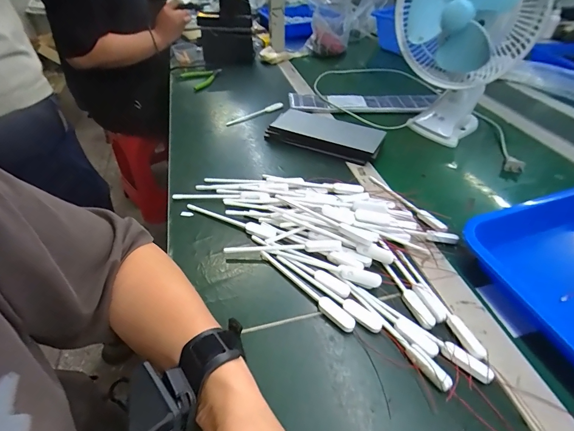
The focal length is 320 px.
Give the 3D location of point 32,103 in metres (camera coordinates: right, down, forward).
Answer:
(-0.439, -0.193, 0.550)

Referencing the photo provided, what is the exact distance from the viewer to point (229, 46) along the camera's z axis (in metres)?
0.873

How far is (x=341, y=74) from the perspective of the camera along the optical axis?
857 mm

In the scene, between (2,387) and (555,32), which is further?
(555,32)

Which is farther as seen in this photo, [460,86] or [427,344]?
[460,86]

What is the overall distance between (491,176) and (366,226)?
11.78 inches

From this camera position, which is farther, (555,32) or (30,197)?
(555,32)

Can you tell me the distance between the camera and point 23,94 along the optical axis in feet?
1.772

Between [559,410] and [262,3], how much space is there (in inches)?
58.55

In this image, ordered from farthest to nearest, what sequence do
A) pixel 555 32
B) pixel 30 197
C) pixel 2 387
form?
1. pixel 555 32
2. pixel 30 197
3. pixel 2 387

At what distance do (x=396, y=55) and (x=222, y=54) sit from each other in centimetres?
51.0

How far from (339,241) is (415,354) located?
0.483 feet

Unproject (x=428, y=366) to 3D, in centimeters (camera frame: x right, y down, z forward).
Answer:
(13.0, 13.9, 29.5)

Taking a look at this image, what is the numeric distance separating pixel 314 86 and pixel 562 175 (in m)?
0.522

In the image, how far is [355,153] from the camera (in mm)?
544

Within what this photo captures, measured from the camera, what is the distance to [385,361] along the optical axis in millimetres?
312

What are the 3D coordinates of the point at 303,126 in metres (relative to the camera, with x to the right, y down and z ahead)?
(0.031, -0.163, 0.583)

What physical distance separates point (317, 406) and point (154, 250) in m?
0.220

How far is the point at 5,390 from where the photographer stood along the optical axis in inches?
7.53

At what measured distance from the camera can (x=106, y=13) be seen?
2.904ft

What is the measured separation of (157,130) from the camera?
1144mm

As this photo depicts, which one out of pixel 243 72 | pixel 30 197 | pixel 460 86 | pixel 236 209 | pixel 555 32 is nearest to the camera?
pixel 30 197

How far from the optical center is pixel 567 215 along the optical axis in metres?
0.436
